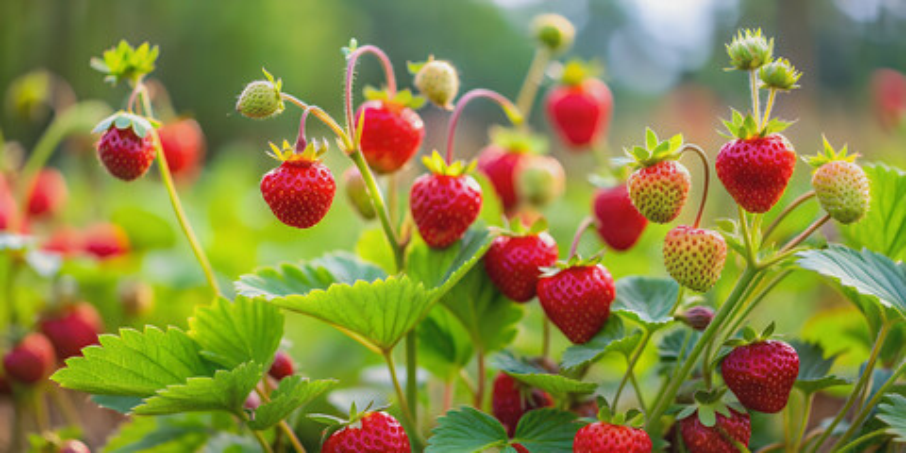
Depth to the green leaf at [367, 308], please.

15.9 inches

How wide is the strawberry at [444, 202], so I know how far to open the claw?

0.9 inches

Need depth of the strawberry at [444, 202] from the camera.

17.0 inches

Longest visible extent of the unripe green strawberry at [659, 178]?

1.1 inches

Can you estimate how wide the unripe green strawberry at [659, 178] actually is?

0.7 inches

